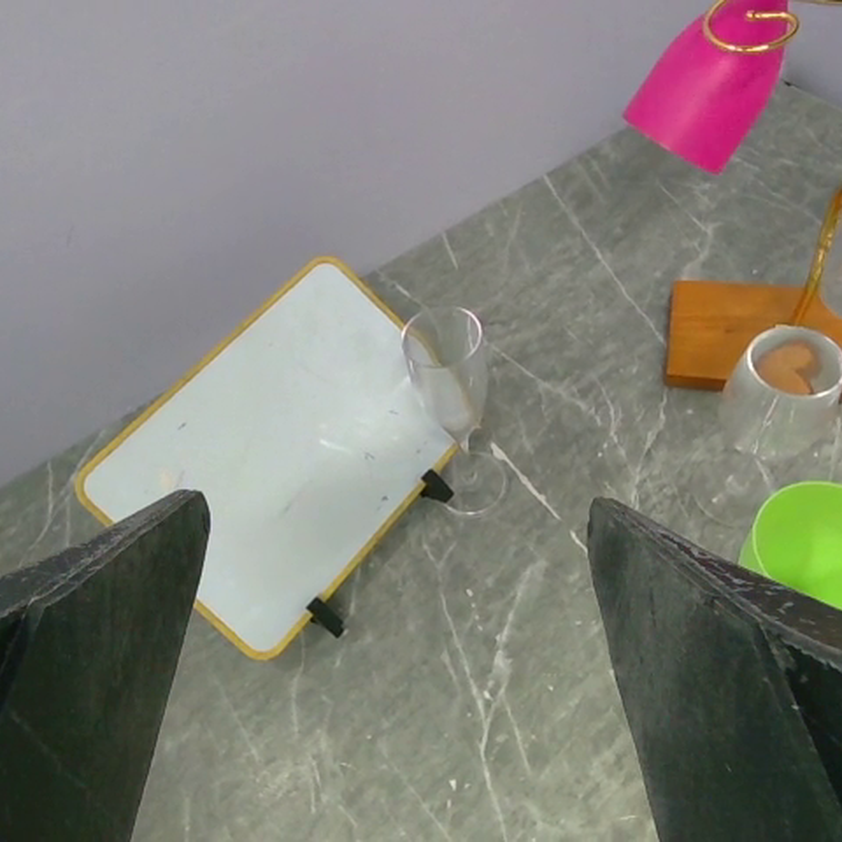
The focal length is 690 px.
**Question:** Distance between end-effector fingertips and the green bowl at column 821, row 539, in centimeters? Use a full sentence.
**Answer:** The gap from the gripper tips to the green bowl at column 821, row 539 is around 39.5 centimeters.

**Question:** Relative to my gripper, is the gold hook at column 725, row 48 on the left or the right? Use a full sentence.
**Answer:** In the photo, the gold hook at column 725, row 48 is found to the right of the gripper.

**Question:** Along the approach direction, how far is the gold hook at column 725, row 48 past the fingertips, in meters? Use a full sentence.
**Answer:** The remaining forward travel before the fingers are even with the gold hook at column 725, row 48 is 0.370 meters.

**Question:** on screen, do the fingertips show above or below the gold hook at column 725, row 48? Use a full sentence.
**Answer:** In the image, the fingertips are below the gold hook at column 725, row 48.

